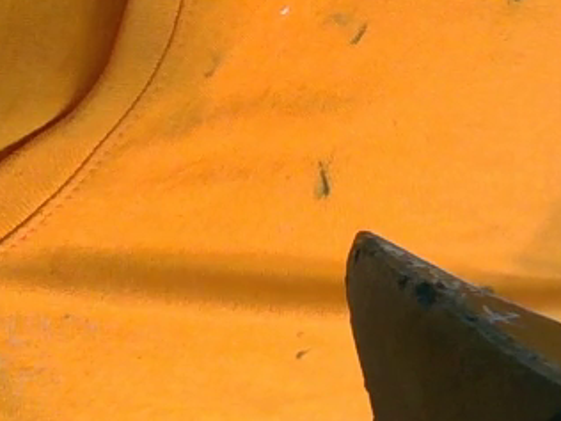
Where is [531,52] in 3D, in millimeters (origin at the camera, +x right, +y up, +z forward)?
(76, 50, 254)

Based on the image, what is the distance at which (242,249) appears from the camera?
0.212 meters

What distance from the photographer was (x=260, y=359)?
0.251m

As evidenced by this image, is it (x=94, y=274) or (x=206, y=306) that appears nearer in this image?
(x=94, y=274)

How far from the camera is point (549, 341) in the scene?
0.100 m

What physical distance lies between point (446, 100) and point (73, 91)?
0.130 meters

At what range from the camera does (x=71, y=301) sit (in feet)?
0.579

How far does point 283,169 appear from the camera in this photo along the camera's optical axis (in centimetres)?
20.6

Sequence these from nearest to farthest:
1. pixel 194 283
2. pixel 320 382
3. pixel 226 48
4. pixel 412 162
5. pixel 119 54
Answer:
1. pixel 119 54
2. pixel 226 48
3. pixel 194 283
4. pixel 412 162
5. pixel 320 382

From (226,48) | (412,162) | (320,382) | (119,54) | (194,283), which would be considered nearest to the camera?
(119,54)

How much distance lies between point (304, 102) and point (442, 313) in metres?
0.095

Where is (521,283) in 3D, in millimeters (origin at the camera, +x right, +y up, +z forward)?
(101, -31, 362)

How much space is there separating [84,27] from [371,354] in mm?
78

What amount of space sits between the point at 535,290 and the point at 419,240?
123 millimetres

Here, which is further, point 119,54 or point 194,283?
point 194,283

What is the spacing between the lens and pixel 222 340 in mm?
229

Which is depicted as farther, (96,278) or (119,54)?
(96,278)

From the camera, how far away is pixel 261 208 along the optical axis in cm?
20.9

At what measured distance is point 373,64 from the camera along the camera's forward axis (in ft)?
0.675

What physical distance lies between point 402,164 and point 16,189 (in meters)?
0.130

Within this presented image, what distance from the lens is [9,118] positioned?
0.136 meters

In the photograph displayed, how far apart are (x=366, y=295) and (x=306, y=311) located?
0.103m

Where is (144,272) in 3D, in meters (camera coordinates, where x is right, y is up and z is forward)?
(-0.034, -0.015, 0.188)
